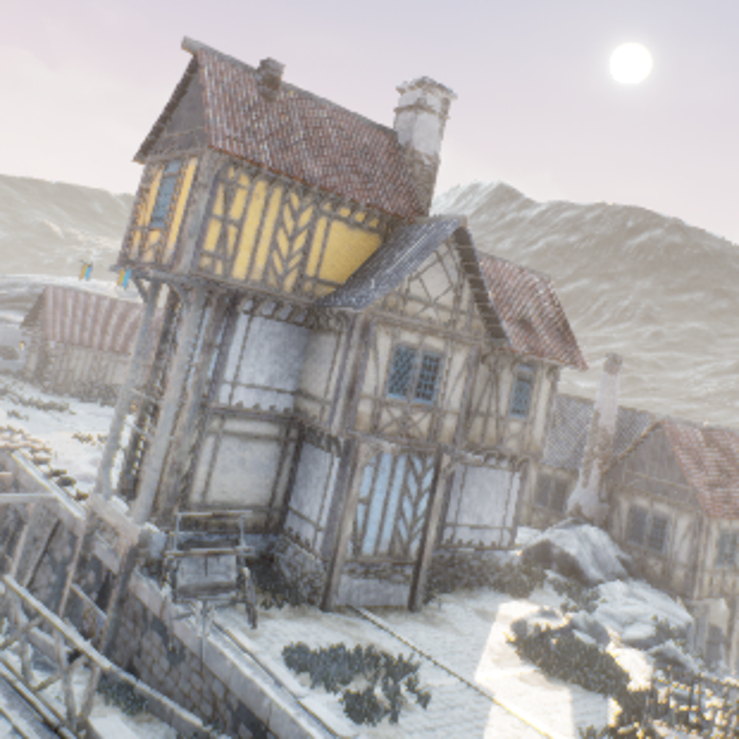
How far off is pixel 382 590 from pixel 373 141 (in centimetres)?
1242

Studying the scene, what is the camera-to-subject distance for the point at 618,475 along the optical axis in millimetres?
31175

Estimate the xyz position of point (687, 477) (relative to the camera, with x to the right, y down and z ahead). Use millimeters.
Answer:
(11700, 3742, 28649)

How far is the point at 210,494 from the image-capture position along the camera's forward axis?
20.0 metres

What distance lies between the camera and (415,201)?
863 inches

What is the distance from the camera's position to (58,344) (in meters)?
46.1

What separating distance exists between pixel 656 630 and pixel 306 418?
11298 millimetres

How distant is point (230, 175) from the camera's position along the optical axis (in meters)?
18.1

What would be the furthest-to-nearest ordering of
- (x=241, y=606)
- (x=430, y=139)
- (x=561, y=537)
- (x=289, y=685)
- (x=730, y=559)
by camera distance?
1. (x=730, y=559)
2. (x=561, y=537)
3. (x=430, y=139)
4. (x=241, y=606)
5. (x=289, y=685)

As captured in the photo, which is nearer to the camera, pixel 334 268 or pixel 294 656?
pixel 294 656

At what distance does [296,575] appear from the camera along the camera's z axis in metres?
20.2

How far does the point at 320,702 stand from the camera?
14.8 m

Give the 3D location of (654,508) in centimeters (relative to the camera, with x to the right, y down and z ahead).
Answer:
(1088, 503, 3002)

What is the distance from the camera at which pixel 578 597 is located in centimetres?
2494

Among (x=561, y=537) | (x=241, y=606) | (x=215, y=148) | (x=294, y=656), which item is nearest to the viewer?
(x=294, y=656)

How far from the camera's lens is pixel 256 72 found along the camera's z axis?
66.2ft

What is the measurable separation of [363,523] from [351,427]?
2.54 meters

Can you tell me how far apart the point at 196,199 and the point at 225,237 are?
1141 millimetres

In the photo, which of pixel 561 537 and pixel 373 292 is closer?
pixel 373 292

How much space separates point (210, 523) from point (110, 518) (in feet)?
8.22

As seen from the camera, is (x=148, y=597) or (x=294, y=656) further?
(x=148, y=597)

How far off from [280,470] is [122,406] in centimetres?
456

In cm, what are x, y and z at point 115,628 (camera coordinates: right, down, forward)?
(-576, 567, 1935)
